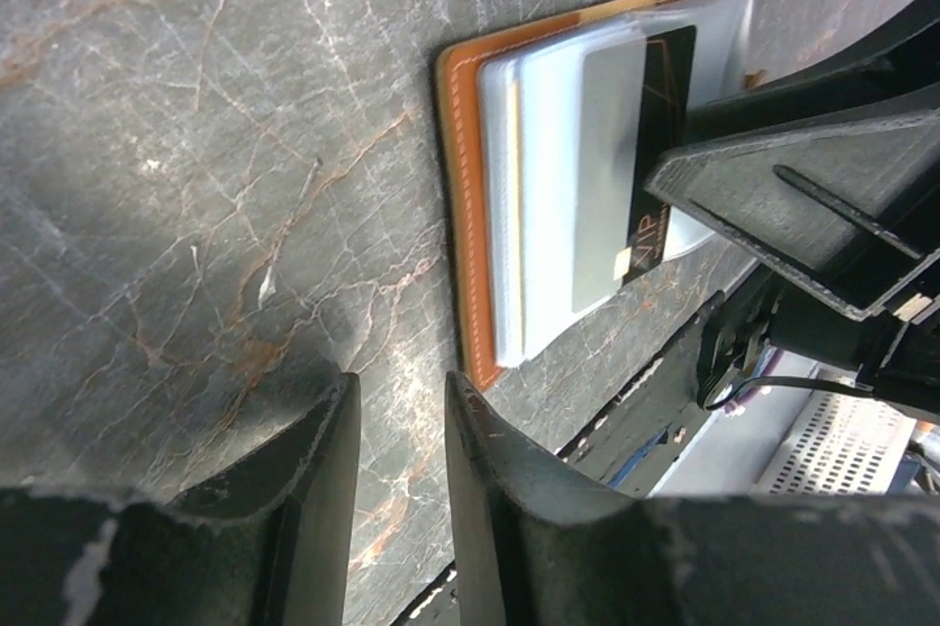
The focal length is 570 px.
How far left or right should I steer the arm to line up with the black card seen at [668, 63]?
right 8.4 cm
How far to go forward till I'm level with the black card seen at [668, 63]?
approximately 9.0 cm
